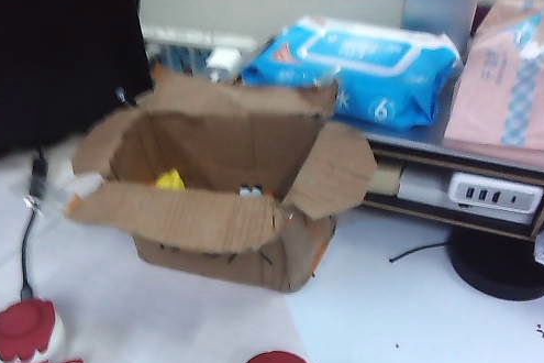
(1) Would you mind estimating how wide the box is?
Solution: Around 202 mm.
